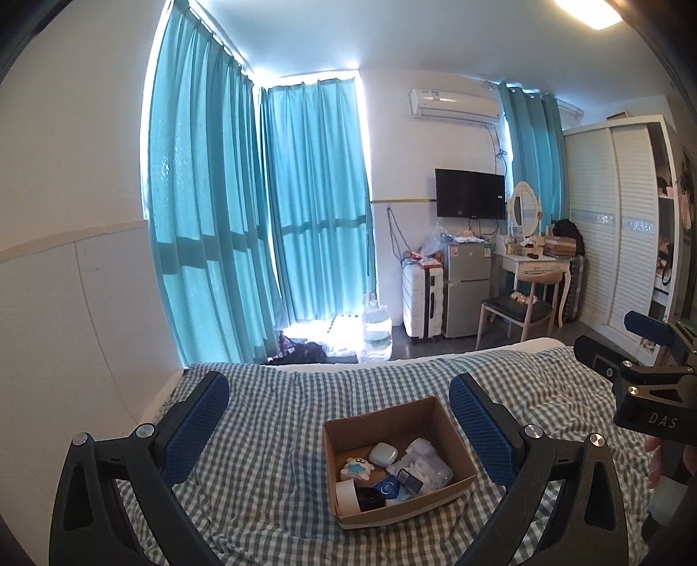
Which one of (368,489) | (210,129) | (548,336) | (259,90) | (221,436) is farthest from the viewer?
(259,90)

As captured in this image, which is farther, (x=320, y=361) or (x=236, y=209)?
(x=320, y=361)

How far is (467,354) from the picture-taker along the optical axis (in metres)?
0.739

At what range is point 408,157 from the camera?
2.148 m

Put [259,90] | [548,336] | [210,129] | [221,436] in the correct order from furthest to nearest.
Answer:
[259,90] > [548,336] > [210,129] > [221,436]

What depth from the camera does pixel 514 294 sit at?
5.645 ft

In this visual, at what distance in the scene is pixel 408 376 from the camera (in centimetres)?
65.6

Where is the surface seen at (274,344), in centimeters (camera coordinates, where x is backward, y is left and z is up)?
(-198.8, 57.4, -47.7)

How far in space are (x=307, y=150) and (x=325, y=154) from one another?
6.66 inches

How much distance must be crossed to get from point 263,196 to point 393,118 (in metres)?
1.350

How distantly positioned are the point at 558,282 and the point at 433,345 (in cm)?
113.0

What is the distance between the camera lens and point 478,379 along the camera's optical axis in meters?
0.529

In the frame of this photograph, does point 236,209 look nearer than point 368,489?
No

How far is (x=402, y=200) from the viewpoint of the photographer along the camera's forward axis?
7.373 feet

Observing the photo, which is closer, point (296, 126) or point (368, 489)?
point (368, 489)

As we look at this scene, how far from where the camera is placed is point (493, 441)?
0.067m

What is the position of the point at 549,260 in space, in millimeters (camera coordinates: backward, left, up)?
(-1822, -1722, 217)

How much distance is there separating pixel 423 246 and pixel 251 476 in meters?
2.211

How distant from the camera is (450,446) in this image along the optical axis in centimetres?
38.1

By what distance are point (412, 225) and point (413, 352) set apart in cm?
108.3

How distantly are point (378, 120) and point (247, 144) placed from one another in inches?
45.32

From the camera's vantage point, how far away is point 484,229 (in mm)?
2266

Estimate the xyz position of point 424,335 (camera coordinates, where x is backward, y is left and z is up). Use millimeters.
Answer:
(-2115, -625, -427)
